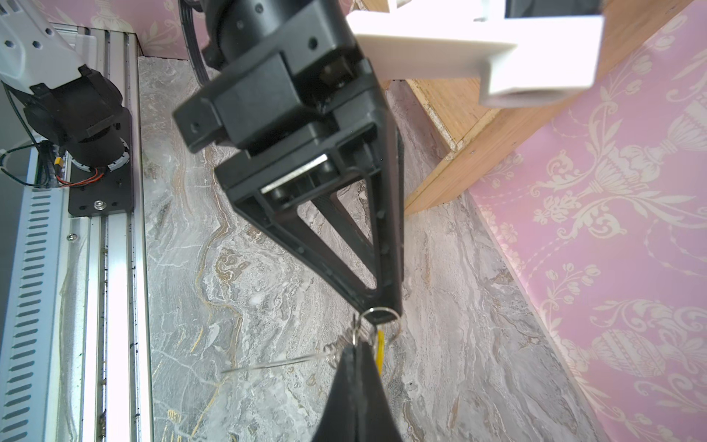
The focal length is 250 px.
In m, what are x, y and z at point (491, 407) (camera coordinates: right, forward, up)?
(0.243, 0.443, -0.321)

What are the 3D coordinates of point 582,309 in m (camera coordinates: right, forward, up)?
(0.477, 0.522, -0.187)

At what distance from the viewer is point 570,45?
8.1 centimetres

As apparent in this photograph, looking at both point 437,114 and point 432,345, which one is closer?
point 437,114

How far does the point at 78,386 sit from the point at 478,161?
2.103 ft

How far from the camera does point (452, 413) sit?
0.414m

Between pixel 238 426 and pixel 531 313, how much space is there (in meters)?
0.614

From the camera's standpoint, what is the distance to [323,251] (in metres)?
0.108

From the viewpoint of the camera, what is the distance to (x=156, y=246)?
14.75 inches

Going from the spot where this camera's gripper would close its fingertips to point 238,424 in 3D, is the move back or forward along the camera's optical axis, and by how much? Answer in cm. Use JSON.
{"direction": "forward", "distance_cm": 22.4}

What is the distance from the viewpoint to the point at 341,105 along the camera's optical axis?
0.085m

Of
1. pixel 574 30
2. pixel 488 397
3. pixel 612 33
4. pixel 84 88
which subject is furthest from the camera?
pixel 488 397

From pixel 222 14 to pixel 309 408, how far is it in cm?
41.5

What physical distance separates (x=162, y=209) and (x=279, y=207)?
0.416 meters

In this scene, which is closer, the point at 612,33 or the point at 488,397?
the point at 612,33

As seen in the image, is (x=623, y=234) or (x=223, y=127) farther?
(x=623, y=234)

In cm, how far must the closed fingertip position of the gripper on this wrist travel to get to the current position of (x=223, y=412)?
33.7

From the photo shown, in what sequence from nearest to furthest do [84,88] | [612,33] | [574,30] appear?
[574,30] → [612,33] → [84,88]

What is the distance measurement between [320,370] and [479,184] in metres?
0.585

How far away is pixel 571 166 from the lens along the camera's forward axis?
0.502m

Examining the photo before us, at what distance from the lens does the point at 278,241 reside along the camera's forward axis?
10.2 cm

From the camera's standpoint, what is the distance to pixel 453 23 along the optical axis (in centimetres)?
8.5

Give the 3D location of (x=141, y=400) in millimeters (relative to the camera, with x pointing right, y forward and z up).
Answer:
(-259, 299, -209)

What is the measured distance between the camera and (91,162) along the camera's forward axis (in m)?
0.367

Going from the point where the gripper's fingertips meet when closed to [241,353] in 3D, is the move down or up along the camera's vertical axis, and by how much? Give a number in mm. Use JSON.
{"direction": "down", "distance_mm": 133}

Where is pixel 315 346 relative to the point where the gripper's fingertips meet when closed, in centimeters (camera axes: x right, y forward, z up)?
(-6.2, 29.4, -14.2)

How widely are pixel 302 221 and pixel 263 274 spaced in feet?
1.109
